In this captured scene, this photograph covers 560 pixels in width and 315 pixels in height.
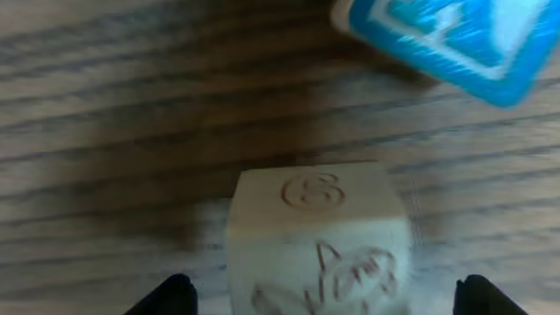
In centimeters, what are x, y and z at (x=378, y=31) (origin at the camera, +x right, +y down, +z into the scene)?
(1.4, -1.8, 6.5)

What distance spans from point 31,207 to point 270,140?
0.184ft

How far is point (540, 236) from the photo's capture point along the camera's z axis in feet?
0.352

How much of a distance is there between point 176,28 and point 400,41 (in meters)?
0.050

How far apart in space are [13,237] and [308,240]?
0.075 meters

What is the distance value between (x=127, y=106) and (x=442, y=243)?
77mm

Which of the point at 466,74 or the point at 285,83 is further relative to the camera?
the point at 285,83

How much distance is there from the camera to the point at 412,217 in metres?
0.107

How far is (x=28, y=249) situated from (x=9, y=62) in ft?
0.140

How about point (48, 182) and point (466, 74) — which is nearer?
point (466, 74)

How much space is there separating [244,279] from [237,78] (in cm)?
4.2

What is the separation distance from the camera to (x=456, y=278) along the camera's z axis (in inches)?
4.39

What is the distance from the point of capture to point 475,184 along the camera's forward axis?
4.09 inches

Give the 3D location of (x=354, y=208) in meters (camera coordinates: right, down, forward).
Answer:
(0.013, 0.009, 0.080)

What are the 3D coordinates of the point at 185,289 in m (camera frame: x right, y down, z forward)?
(-0.018, 0.025, 0.091)

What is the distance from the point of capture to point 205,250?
0.368ft

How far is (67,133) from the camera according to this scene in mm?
105

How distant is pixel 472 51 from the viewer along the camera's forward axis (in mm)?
66

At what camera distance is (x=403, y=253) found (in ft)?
0.254

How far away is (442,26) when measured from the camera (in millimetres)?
65

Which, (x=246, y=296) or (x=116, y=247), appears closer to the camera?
(x=246, y=296)
